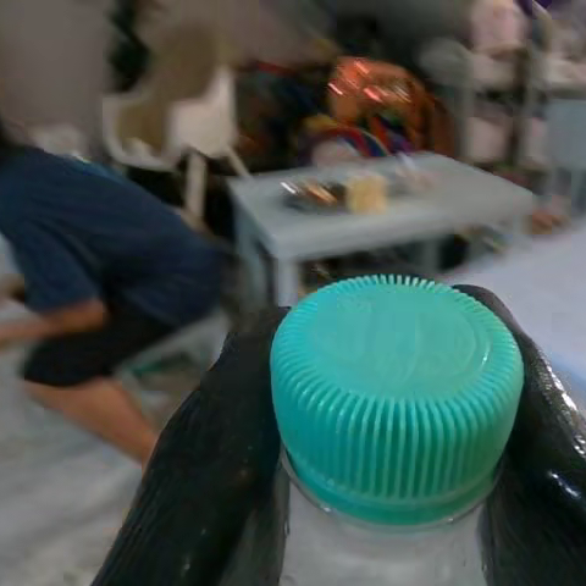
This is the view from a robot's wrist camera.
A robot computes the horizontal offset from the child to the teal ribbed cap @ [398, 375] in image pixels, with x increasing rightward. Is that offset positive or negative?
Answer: Positive.
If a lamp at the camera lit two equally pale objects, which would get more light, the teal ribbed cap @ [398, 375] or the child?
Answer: The teal ribbed cap.
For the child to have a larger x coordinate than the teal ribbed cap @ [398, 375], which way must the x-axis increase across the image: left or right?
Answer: Left.
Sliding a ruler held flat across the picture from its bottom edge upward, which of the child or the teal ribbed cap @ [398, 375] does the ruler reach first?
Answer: The teal ribbed cap.
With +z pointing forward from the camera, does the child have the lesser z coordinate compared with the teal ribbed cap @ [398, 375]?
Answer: No.
